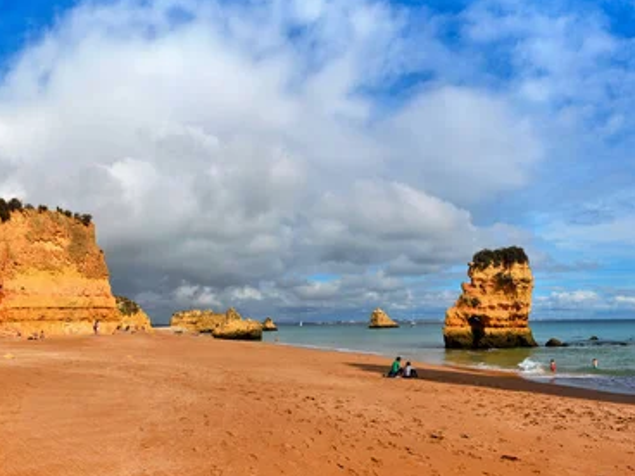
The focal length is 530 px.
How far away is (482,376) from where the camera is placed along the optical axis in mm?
25180

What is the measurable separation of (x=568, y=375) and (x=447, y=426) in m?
20.4

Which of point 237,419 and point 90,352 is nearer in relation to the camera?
point 237,419

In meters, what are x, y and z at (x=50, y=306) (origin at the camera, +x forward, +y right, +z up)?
(34.01, -17.54, -4.48)

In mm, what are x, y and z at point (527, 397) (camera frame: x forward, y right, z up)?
(17546, 6706, -5140)

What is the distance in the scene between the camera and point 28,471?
19.6 ft

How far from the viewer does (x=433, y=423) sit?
37.9 ft

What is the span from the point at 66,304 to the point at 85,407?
27.8m

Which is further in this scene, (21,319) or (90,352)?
(21,319)

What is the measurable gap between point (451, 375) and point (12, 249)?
1094 inches

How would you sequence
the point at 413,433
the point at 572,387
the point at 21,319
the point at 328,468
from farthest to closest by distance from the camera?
the point at 21,319, the point at 572,387, the point at 413,433, the point at 328,468

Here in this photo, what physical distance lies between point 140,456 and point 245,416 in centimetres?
370

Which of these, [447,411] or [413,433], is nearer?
[413,433]

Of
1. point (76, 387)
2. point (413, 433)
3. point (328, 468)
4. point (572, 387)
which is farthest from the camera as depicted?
point (572, 387)

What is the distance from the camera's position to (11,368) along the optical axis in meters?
14.7

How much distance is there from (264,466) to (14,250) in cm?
3254

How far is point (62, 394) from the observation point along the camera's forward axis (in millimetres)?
11346

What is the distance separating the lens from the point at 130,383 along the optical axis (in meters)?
14.0

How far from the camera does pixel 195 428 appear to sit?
9089 millimetres

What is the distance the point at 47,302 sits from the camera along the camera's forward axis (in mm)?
33875

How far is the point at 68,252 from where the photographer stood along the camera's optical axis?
120 feet

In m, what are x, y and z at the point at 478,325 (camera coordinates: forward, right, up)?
(57.45, 16.94, -9.23)

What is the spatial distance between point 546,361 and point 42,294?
35405 millimetres
